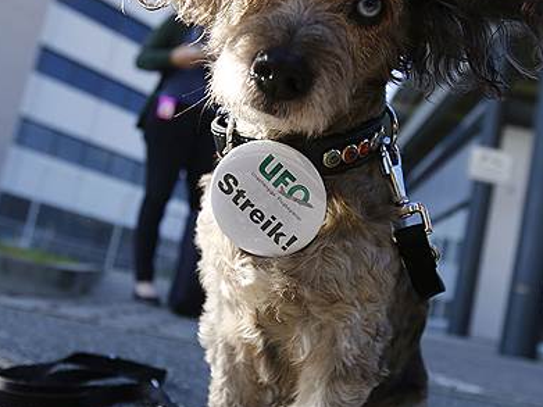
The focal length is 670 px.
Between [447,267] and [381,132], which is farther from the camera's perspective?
[447,267]

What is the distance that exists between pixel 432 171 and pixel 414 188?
133 inches

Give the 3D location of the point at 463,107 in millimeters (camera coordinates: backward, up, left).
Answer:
(-18453, 2686, -5380)

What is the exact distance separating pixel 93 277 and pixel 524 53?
5092mm

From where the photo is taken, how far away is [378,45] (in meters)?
1.72

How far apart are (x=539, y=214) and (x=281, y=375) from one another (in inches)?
321

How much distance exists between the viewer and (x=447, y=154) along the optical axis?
19.7m

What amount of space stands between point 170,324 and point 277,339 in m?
2.73

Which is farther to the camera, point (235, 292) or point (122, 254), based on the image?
point (122, 254)

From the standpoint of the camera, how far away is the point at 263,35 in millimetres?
1584

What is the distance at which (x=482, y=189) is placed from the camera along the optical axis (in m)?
13.4

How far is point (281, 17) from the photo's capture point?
164cm

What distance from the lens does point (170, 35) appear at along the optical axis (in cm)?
483

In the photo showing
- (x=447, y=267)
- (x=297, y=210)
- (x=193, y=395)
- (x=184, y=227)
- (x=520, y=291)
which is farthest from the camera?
(x=447, y=267)

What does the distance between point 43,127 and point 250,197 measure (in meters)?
31.0

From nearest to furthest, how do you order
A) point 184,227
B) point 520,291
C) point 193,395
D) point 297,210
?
point 297,210 → point 193,395 → point 184,227 → point 520,291

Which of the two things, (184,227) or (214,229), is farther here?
(184,227)

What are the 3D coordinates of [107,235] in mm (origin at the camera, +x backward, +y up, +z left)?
(-17630, -830, 4240)

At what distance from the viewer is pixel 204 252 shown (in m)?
1.73

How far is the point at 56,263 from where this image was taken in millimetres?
5572

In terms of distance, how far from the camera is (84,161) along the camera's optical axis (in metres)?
32.3

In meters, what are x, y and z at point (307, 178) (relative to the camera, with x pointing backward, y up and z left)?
(-1.52, 0.06, -0.08)
